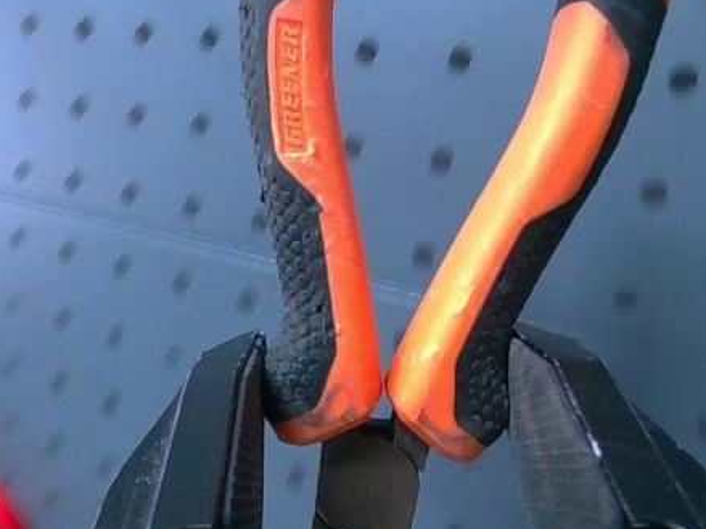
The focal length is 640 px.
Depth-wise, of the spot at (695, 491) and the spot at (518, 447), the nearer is the spot at (695, 491).
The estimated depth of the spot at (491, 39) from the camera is 159 millimeters.
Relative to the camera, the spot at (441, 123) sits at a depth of 163 millimeters.
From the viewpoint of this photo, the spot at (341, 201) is 82 millimeters away.
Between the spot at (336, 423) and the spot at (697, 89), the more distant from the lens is the spot at (697, 89).
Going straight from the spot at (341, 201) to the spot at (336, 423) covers 29 millimeters.
